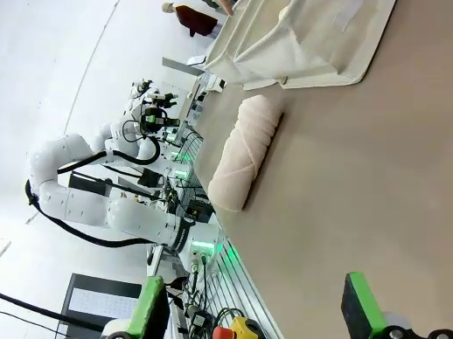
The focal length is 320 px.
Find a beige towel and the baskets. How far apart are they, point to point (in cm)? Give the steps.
Beige towel: at (246, 152), depth: about 55.5 cm
Baskets: at (312, 34), depth: about 34.0 cm
Offset across the image: about 14.3 cm
Depth offset = 55.5 - 34.0 = 21.5 cm
Straight-line distance = sqrt(offset across the image^2 + depth offset^2) = sqrt(14.3^2 + 21.5^2) = 25.8 cm
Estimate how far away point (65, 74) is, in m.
4.237
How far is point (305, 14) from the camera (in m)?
0.325
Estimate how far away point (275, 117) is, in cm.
55.7
